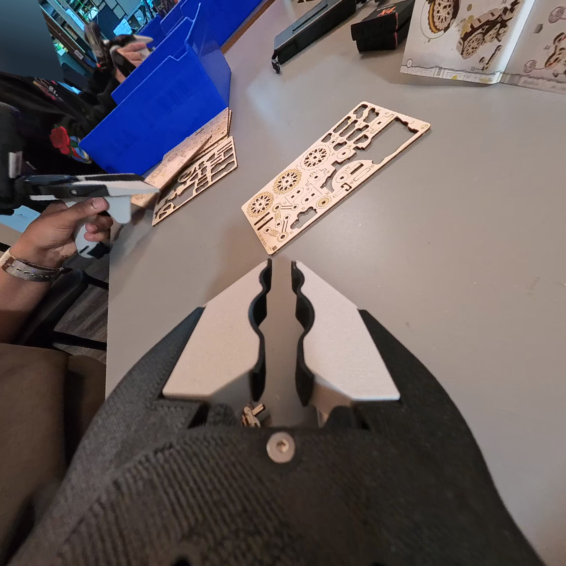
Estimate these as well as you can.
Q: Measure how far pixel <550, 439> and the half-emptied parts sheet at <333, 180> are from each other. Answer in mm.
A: 206 millimetres
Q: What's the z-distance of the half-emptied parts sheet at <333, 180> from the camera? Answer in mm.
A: 215 millimetres
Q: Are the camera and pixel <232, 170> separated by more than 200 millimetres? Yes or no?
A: yes
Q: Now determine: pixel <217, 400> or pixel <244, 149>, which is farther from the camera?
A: pixel <244, 149>
